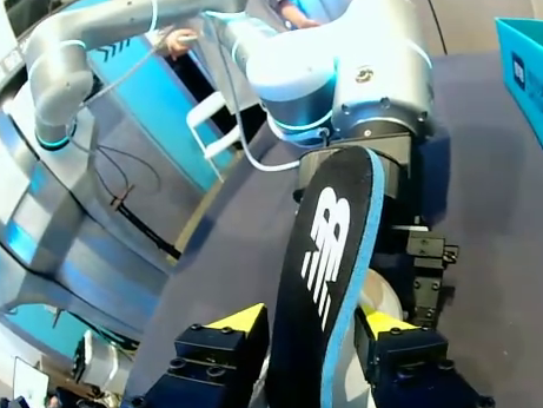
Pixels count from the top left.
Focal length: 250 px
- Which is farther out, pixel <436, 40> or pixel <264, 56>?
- pixel <436, 40>
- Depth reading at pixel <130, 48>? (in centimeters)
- 185.2 cm
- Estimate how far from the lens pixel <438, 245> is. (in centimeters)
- 13.3 cm
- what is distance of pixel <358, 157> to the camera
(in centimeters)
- 10.4 cm
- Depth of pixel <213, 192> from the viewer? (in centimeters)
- 251.8 cm
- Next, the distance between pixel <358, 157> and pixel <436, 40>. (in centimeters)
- 173.2 cm
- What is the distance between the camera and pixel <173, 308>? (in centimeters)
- 39.9 cm
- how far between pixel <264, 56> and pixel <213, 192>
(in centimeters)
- 234.5 cm
